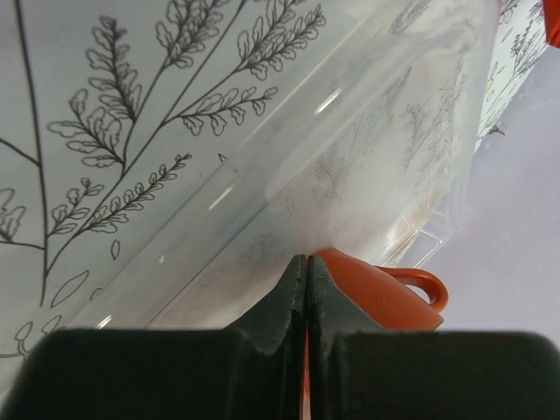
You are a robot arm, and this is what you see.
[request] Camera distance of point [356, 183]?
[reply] ~5.7 inches.
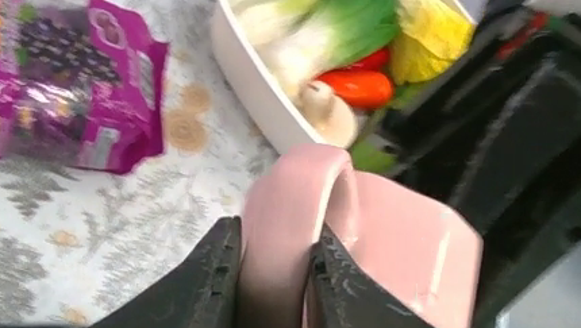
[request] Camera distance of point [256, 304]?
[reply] ~4.7 inches.
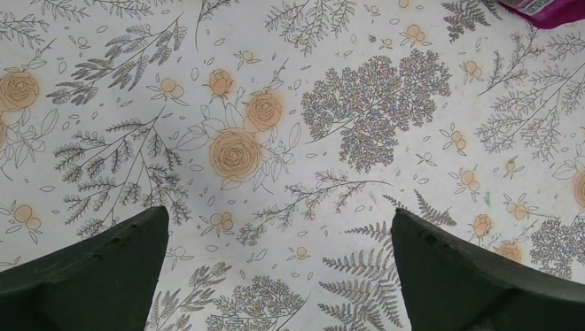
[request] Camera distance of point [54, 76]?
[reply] ~10.5 inches.
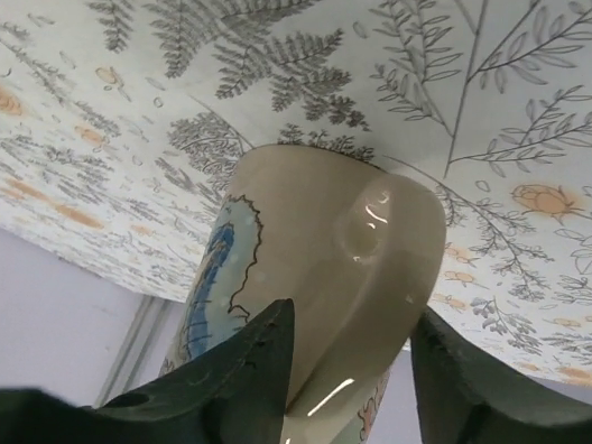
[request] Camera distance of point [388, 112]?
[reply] ~5.7 inches.
